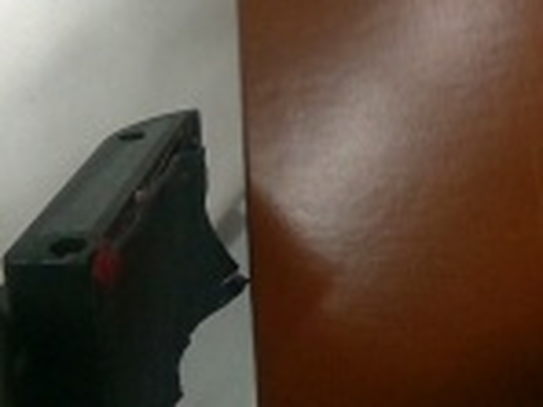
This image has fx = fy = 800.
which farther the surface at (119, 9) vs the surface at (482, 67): The surface at (119, 9).
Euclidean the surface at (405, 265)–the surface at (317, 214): 0.01 metres.
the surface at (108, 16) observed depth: 0.16 metres.
